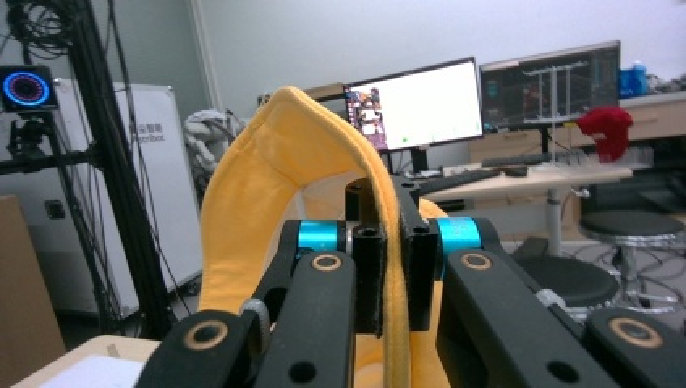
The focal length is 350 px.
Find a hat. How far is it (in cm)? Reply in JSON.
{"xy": [605, 123], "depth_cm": 123.6}
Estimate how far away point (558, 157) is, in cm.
152.4
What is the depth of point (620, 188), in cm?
211.6
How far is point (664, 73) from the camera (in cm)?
235.1
